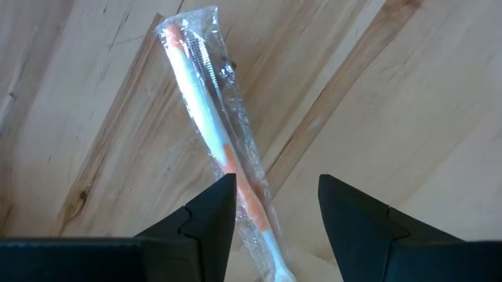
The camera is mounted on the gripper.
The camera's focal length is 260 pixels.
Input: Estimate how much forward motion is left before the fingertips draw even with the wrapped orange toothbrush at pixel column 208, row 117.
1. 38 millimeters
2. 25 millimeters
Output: 2. 25 millimeters
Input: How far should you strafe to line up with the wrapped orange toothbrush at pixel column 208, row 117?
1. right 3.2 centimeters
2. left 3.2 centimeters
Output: 2. left 3.2 centimeters
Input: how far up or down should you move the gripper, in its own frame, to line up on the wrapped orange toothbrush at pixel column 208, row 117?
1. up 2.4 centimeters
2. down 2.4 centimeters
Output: 1. up 2.4 centimeters
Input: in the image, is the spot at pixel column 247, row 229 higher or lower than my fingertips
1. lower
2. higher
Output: 1. lower
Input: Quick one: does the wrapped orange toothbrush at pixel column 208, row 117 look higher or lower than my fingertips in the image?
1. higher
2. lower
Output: 1. higher
